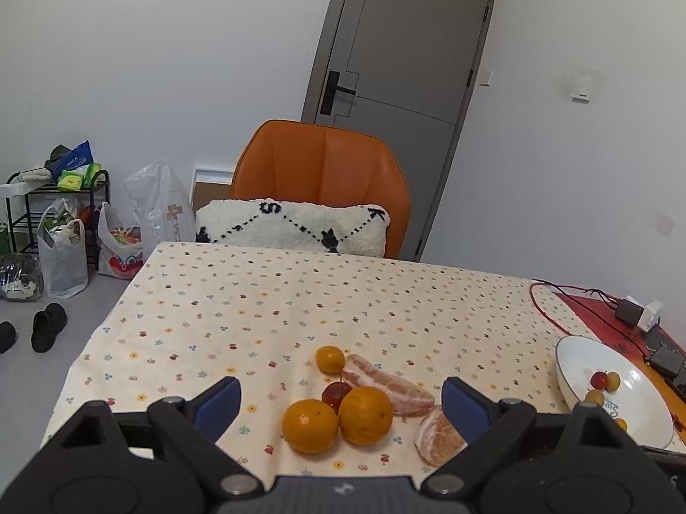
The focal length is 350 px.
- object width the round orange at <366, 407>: 3.9 centimeters
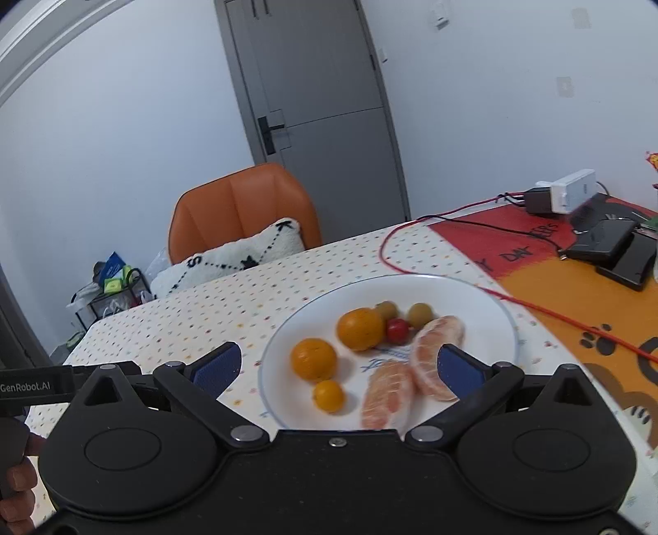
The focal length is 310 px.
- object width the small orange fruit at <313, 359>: 3.8 centimeters
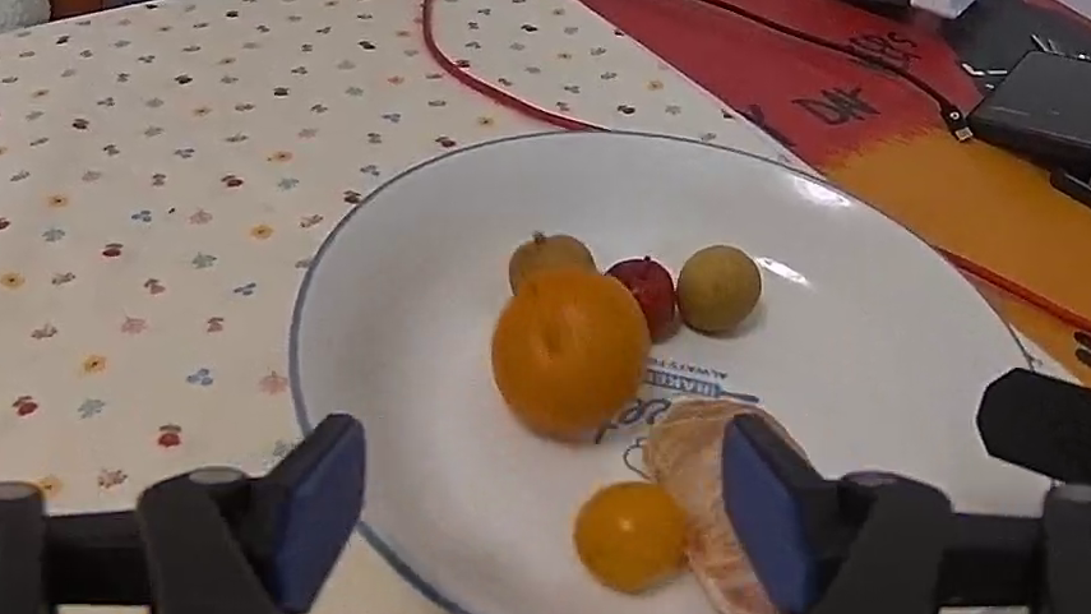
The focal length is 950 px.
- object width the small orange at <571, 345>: 3.9 centimeters
